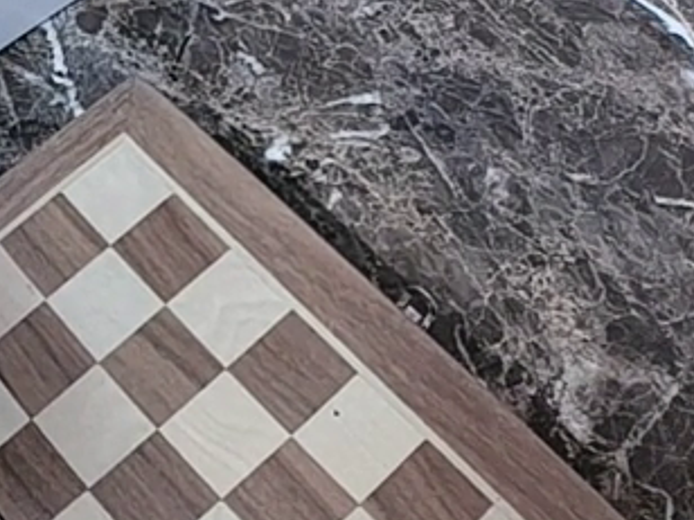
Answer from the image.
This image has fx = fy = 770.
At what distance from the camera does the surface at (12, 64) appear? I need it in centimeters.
I'd estimate 32.2 cm.
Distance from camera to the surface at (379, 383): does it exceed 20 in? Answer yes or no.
no
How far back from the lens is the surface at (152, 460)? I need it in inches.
Roughly 9.2 in.
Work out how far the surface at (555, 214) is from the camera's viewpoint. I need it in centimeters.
Depth: 30.3 cm.
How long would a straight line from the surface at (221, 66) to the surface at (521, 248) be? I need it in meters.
Close to 0.148 m.
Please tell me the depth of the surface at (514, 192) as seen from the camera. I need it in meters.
That's 0.306 m.
